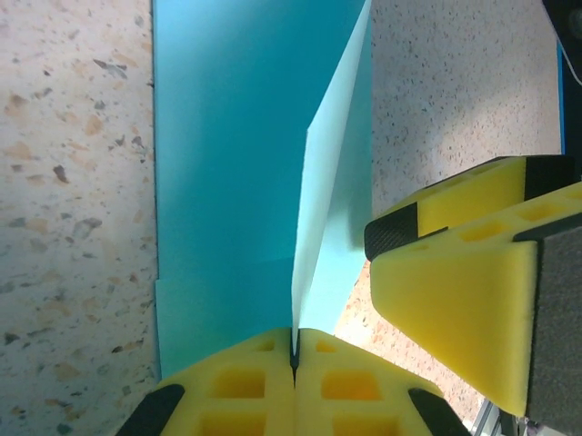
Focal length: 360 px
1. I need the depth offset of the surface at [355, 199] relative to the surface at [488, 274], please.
The surface at [355, 199] is farther by 75 millimeters.
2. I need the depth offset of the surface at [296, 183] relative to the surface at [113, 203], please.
The surface at [296, 183] is farther by 40 millimeters.
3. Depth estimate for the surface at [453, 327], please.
Maybe 75 millimeters.
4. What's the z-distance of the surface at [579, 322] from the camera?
Maybe 63 millimeters.
